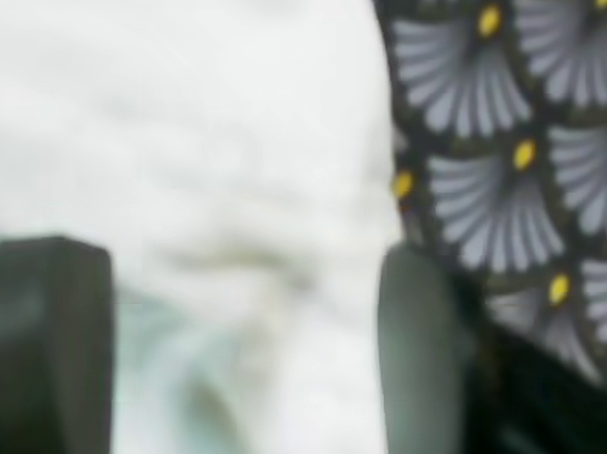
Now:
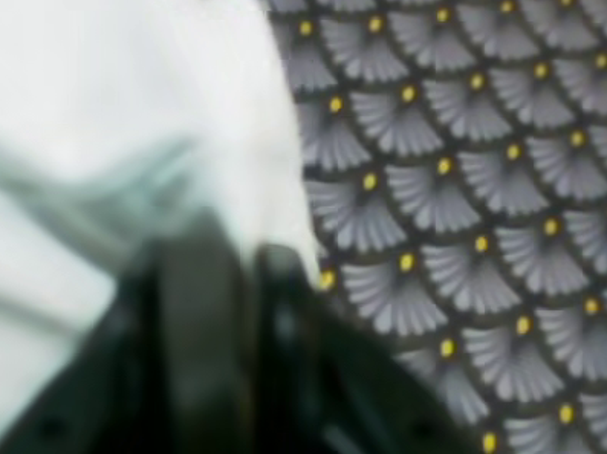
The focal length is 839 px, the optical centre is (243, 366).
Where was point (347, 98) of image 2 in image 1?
[509, 7]
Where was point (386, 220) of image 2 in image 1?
[539, 222]
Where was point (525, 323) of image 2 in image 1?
out of view
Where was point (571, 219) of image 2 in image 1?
out of view
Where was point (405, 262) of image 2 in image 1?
[559, 289]
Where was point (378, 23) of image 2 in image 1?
out of view
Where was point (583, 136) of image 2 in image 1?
out of view
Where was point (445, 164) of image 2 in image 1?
out of view
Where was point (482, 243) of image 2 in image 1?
out of view
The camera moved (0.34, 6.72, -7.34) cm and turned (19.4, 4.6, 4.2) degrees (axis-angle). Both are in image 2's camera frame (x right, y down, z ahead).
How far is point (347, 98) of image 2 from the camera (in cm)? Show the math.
In image 1: (509, 7)
Lens distortion: small
With the camera's turn undone = (509, 7) rotated by (-19.4, -4.6, -4.2) degrees = (404, 301)
Disparity in y = 301 - 98 = 203 px
Pixels from centre = 301 - 366 = -65 px
Depth = (focal length * move down - pixels from centre * move ahead) / disparity = (839 * 6.72 - (-65) * (-7.34)) / 203 = (5638.08 - 477.1) / 203 = 5160.98 / 203 = 25.4 cm
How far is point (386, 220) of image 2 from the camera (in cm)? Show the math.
In image 1: (539, 222)
Lens distortion: small
With the camera's turn undone = (539, 222) rotated by (-19.4, -4.6, -4.2) degrees = (463, 490)
Disparity in y = 490 - 220 = 270 px
Pixels from centre = 490 - 366 = 124 px
Depth = (focal length * move down - pixels from centre * move ahead) / disparity = (839 * 6.72 - 124 * (-7.34)) / 270 = (5638.08 - (-910.16)) / 270 = 6548.24 / 270 = 24.3 cm
